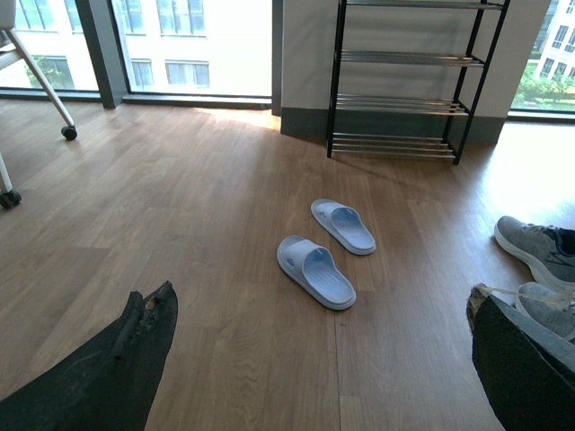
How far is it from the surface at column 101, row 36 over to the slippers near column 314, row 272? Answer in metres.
1.608 meters
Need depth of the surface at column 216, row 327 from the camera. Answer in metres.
0.708 meters
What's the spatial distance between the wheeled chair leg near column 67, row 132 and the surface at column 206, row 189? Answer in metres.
0.792 meters
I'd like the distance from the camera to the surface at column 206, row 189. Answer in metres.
1.163 meters
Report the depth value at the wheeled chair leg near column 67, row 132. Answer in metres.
1.500 meters
